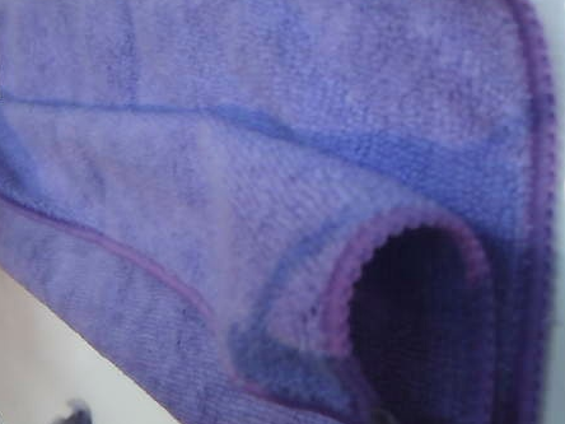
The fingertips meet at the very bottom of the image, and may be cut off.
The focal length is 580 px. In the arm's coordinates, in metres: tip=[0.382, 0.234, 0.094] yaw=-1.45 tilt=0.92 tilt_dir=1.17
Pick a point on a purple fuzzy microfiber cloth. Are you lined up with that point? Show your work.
Purple fuzzy microfiber cloth: pixel (269, 177)
Spot straight below the gripper: (403, 341)
Offset right in the image: about -0.029 m
Offset up in the image: about 0.034 m
Image right, in the arm's axes = (cos(yaw), sin(yaw)) = (cos(-1.45), sin(-1.45)) = (0.121, -0.993)
Image up, in the arm's axes = (-sin(yaw), cos(yaw)) = (0.993, 0.121)
Move = offset right * image right + offset up * image up = -0.029 * (0.121, -0.993) + 0.034 * (0.993, 0.121) = (0.030, 0.033) m
New position = tip + move = (0.382, 0.234) + (0.030, 0.033) = (0.412, 0.267) m
Distance to move = sqrt(0.030^2 + 0.033^2) = 0.045 m
Lined up (within 0.02 m)? 0.045 >= 0.02, so no
